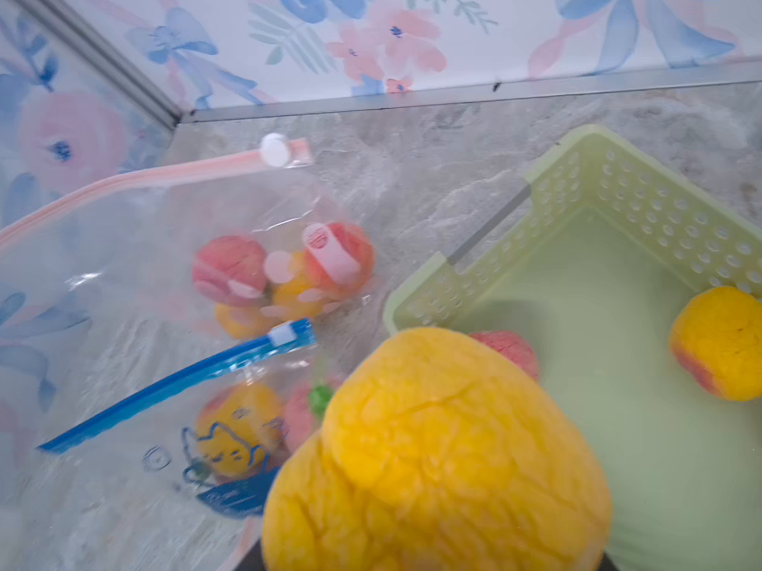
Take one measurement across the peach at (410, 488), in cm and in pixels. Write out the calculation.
Physical size ~ 5.9 cm
Edge pixels: (272, 488), (608, 488)
Size in the image = 608 - 272 = 336 px
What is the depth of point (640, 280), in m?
0.33
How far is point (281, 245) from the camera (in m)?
0.31
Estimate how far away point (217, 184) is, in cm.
24.5
